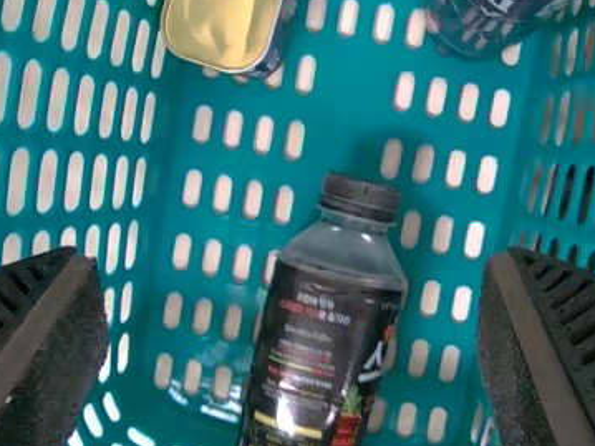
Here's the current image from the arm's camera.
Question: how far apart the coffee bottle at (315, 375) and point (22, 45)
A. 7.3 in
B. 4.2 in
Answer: A

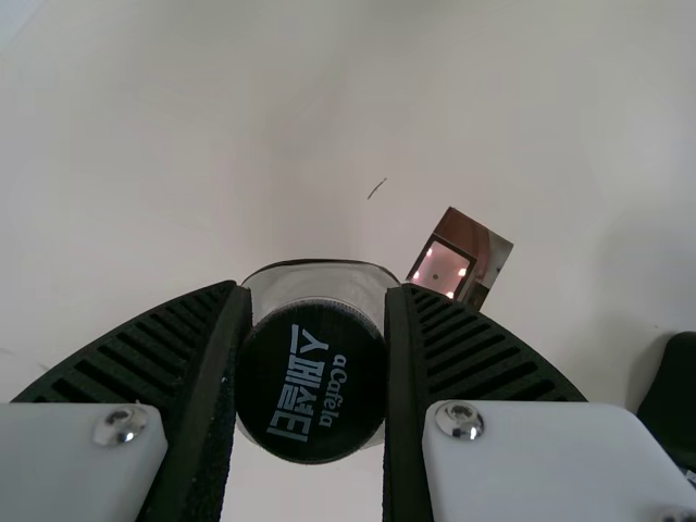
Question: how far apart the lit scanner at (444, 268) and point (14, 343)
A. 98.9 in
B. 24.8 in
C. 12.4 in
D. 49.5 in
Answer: C

